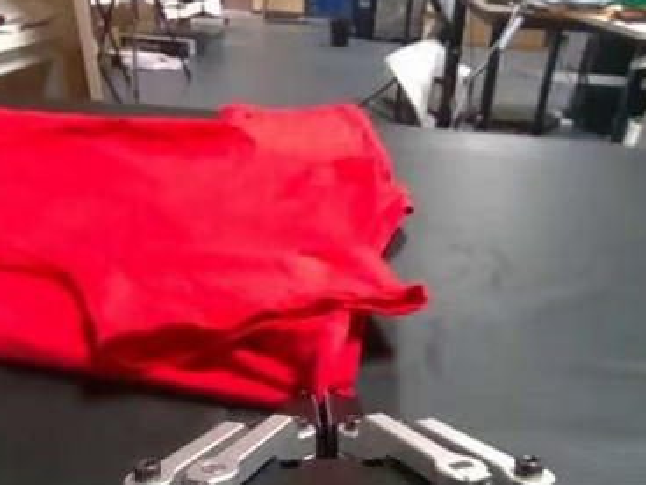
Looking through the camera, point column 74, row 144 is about 48.6 centimetres away.
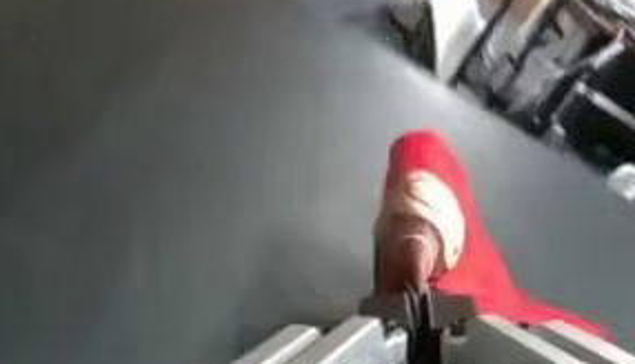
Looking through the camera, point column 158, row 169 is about 30.4 centimetres away.
